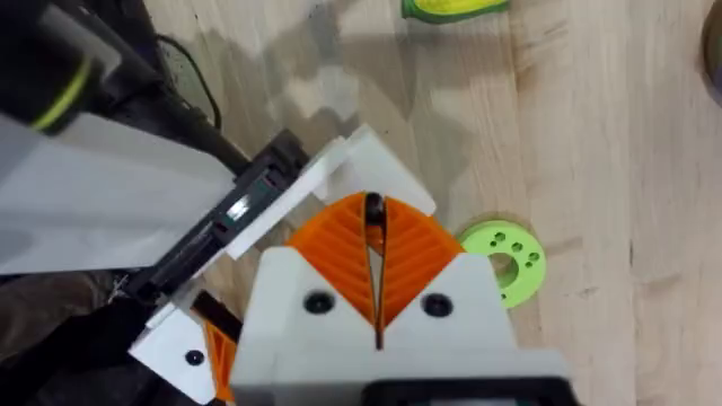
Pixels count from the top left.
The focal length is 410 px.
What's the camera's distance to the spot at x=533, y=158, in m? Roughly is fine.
0.37 m
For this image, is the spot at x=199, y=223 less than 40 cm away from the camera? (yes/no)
yes
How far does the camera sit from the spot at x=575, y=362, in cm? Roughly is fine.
44 cm
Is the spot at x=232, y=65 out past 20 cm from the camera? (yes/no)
yes
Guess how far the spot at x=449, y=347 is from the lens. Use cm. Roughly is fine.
11 cm
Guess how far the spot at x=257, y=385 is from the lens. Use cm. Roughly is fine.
10 cm
